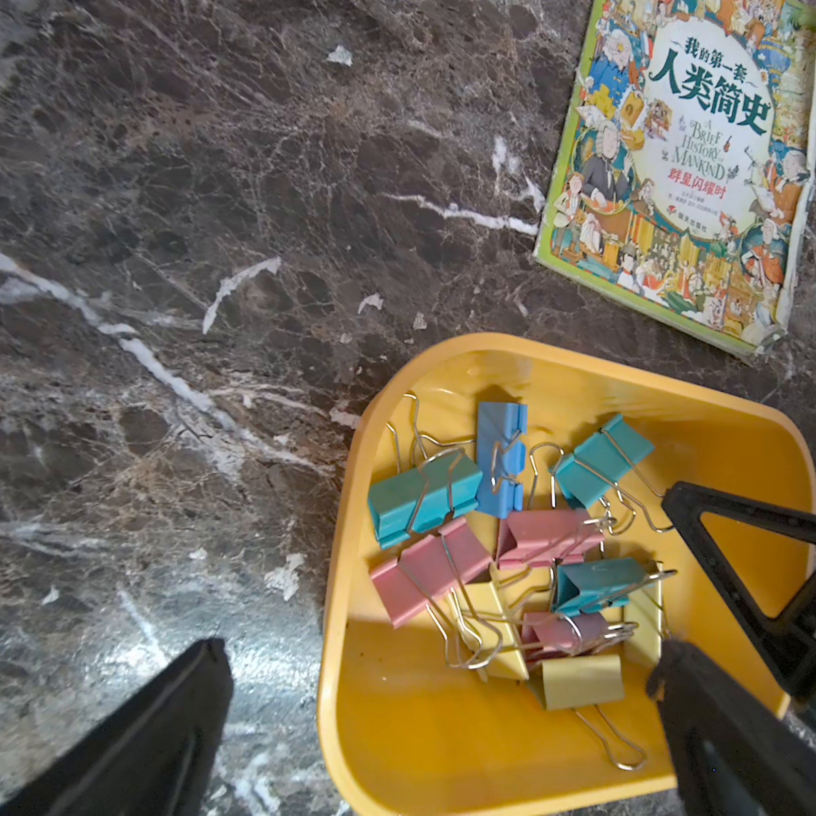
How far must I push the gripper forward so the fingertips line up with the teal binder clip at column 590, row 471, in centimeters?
13.4cm
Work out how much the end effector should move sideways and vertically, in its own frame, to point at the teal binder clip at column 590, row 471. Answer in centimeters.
7.7cm right, 4.6cm down
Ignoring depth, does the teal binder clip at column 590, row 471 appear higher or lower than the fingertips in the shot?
higher
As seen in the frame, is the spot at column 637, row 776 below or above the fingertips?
below
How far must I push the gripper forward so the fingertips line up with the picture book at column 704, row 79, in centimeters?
27.2cm
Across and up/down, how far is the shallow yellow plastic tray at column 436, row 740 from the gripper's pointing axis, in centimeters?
0.2cm left, 11.0cm down
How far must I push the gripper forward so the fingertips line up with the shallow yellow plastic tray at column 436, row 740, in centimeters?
4.6cm
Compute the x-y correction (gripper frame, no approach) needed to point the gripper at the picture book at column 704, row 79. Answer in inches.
6.4in right, 5.1in up
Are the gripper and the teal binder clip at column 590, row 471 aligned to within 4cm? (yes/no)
no
